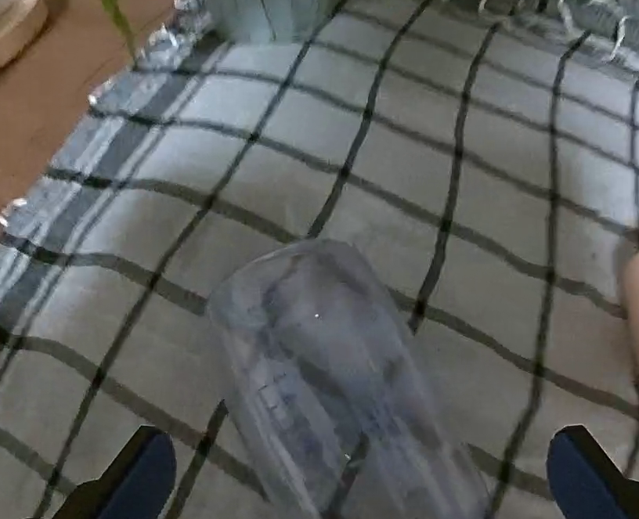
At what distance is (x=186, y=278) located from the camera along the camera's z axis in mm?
232

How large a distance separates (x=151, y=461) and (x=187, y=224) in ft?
0.551

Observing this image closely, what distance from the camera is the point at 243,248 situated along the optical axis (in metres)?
0.239

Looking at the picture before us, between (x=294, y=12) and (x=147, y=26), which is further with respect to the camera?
(x=147, y=26)

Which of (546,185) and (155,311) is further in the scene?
(546,185)

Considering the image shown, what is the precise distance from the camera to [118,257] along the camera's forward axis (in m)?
0.240

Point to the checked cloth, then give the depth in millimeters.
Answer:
[510,165], 266 millimeters

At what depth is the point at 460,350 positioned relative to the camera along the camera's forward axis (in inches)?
8.21

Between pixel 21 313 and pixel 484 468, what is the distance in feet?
0.806

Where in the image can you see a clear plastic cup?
(345, 408)

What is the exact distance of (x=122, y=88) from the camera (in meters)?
0.320

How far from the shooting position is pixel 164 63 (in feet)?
1.089

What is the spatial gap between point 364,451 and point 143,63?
0.315 m

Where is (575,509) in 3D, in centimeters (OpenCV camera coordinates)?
(5.5, 5.4, 8.3)

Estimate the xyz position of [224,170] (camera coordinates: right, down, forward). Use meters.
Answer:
(-0.054, -0.051, 0.269)

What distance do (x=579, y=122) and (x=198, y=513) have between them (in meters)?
0.323

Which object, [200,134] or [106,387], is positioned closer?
[106,387]

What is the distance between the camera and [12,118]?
0.329 meters

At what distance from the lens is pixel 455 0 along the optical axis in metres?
0.357
